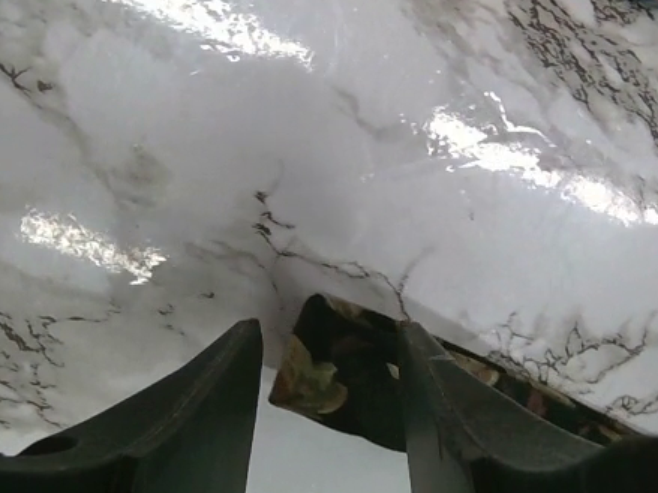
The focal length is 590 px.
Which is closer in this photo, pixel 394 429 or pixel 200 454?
pixel 200 454

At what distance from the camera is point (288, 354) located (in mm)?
189

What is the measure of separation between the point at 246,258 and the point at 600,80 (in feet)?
0.409

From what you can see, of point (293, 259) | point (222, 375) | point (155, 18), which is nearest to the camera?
point (222, 375)

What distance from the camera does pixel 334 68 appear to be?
0.565 feet

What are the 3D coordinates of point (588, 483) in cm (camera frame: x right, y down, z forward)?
(1.6, 1.5, 3.5)

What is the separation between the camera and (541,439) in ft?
0.242

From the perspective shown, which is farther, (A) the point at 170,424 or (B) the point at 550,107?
(B) the point at 550,107

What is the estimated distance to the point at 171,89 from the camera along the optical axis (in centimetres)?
16.8

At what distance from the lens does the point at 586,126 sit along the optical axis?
0.186 m

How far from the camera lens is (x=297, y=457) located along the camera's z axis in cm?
20.2

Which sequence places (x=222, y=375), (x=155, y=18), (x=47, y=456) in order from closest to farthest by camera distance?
(x=47, y=456), (x=222, y=375), (x=155, y=18)

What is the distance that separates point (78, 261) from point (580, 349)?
0.170 metres

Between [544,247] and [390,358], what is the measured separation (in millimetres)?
64

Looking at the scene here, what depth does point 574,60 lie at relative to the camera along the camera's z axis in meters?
0.180

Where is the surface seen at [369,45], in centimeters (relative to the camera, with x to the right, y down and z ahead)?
(1.2, -5.8, 17.2)

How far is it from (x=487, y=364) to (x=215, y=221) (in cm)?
10.5

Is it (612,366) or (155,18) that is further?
(612,366)

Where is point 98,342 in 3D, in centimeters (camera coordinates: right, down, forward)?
(-7.2, 3.0, 18.4)

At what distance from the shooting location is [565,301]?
0.200 metres

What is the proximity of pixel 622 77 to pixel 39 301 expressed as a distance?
19.4 centimetres

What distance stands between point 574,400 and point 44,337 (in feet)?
0.598

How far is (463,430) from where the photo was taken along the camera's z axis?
0.259 feet
